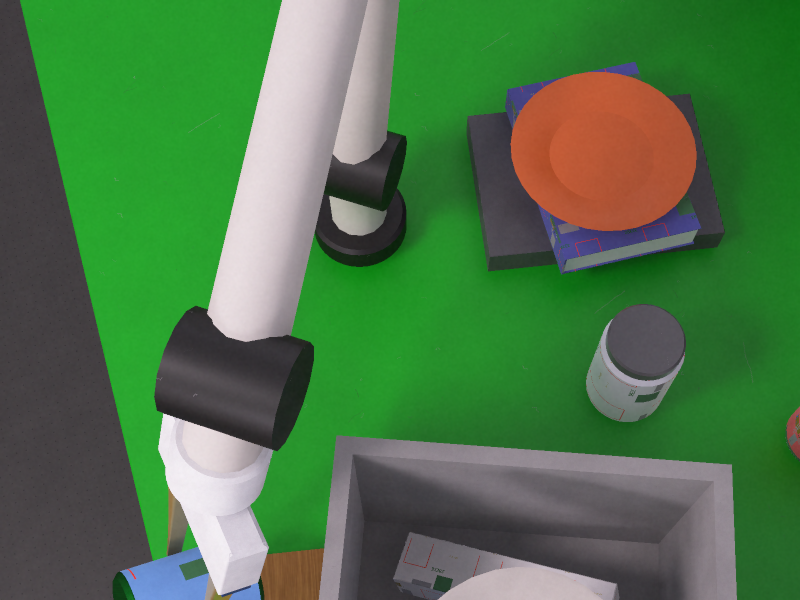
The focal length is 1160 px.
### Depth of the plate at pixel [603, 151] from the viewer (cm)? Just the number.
115.9

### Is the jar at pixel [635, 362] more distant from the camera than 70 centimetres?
Yes

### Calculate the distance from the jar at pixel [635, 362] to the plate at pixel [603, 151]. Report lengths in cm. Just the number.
25.2

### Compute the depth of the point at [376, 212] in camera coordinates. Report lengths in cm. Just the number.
113.8

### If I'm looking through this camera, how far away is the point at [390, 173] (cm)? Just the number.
106.5

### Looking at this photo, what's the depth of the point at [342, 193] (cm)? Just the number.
107.3

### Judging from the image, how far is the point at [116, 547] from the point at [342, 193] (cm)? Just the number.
117.5

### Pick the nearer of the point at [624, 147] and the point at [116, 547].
point at [624, 147]

